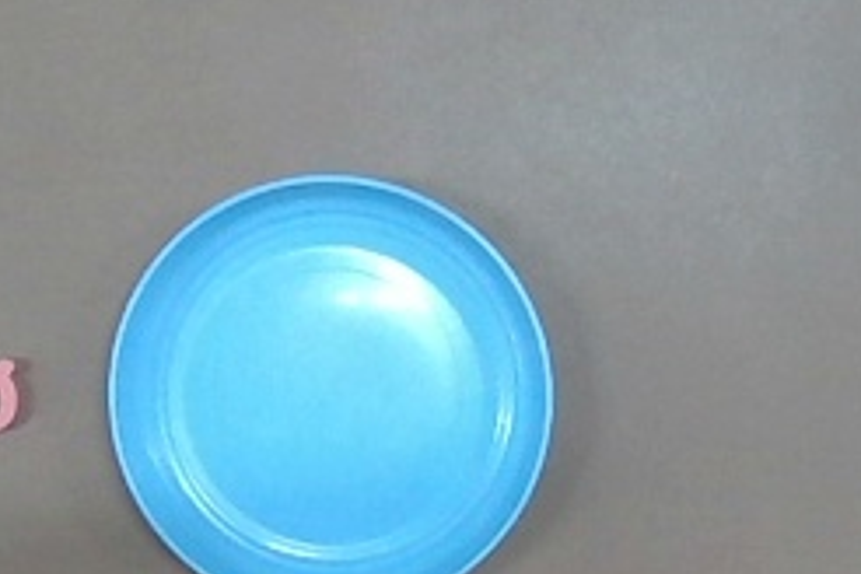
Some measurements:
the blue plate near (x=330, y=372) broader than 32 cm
No
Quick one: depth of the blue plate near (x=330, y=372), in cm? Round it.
62 cm
